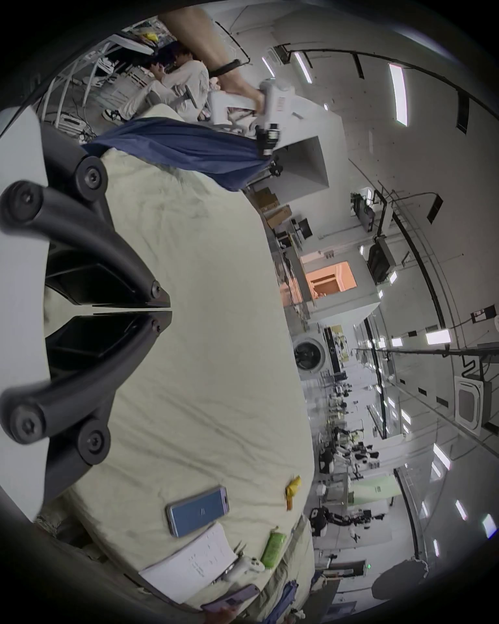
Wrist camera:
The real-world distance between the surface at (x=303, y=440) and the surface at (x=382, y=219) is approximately 230.4 inches.
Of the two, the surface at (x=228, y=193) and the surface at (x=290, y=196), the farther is the surface at (x=290, y=196).
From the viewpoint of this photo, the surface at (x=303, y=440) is 31.9 inches away.
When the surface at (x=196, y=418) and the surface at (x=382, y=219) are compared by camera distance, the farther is the surface at (x=382, y=219).
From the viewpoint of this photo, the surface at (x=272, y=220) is 217.0 inches away.
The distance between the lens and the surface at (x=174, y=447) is 9.2 inches.
